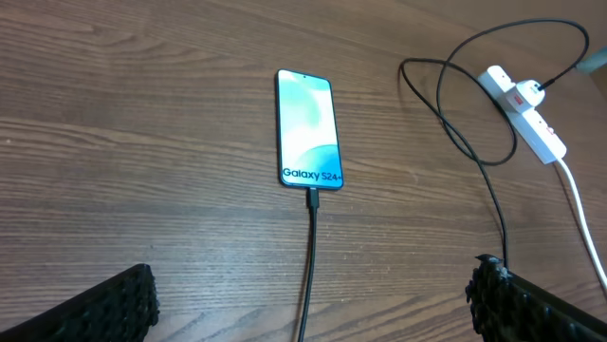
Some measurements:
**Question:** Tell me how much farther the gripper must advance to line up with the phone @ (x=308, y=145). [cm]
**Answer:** ~26.3cm

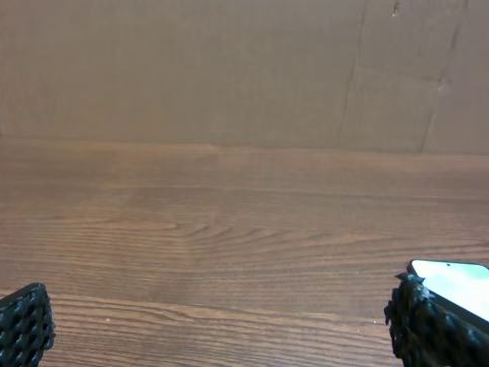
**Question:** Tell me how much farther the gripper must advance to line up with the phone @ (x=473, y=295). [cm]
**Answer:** ~15.2cm

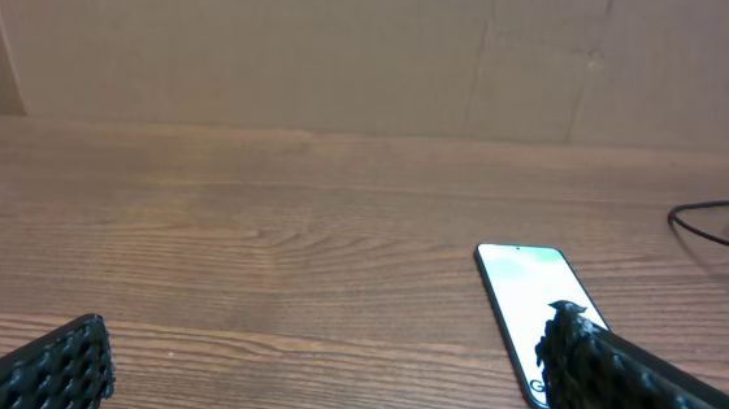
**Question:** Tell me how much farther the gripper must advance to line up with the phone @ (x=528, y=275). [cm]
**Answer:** ~21.1cm

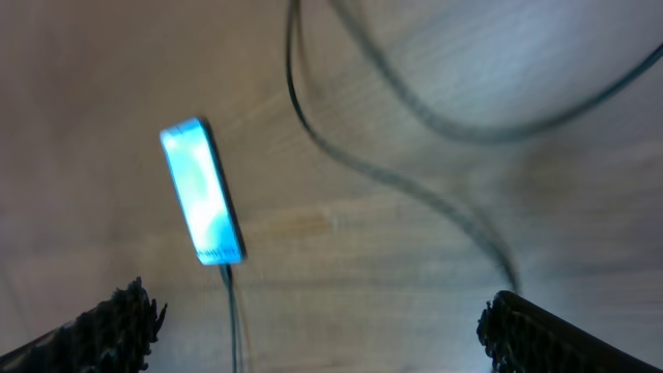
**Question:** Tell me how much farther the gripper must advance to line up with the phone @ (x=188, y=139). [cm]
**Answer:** ~28.1cm

